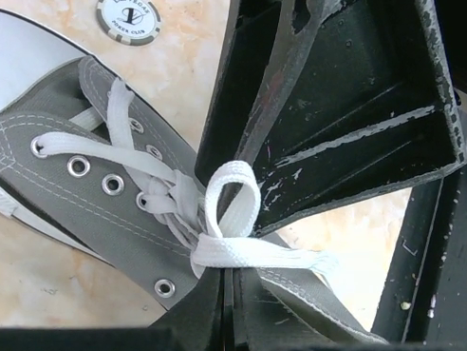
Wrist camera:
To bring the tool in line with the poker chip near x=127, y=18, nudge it left.
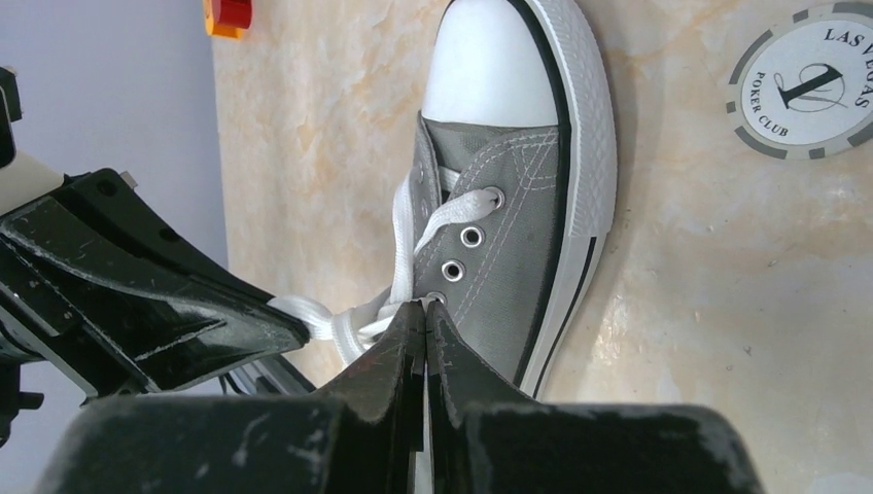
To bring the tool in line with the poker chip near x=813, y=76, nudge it right.
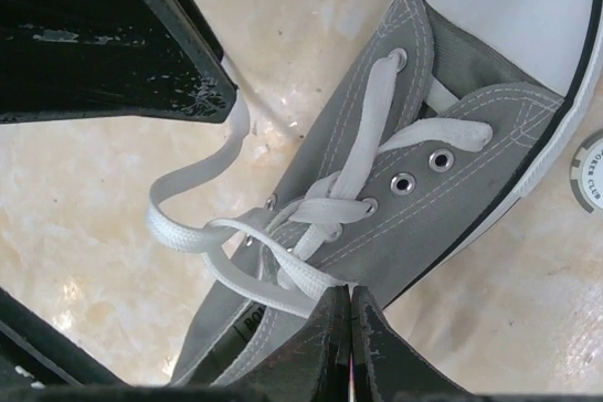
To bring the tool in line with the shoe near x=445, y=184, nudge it right.
